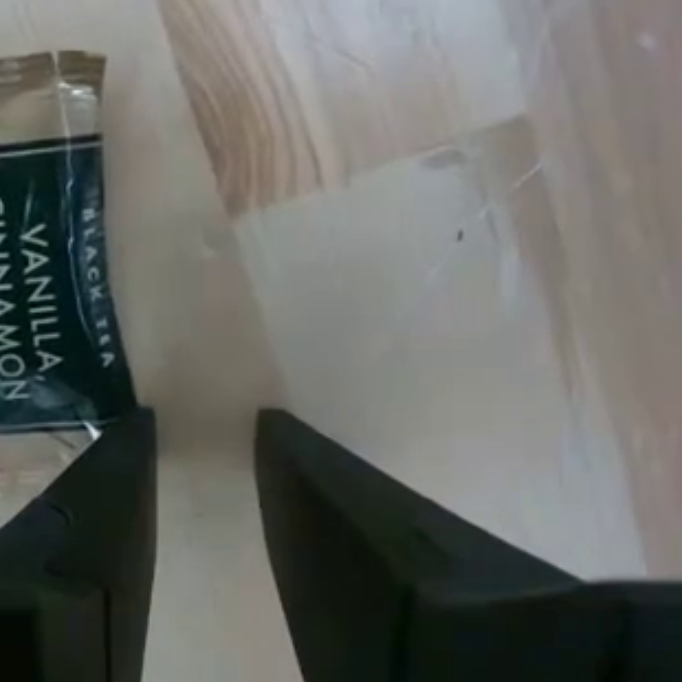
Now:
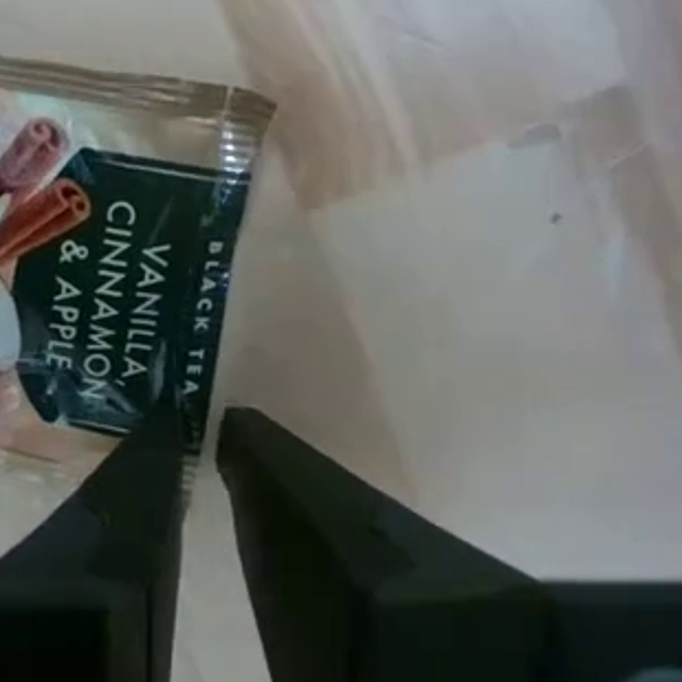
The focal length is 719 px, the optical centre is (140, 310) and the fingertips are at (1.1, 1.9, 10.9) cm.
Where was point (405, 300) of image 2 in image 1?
[324, 301]
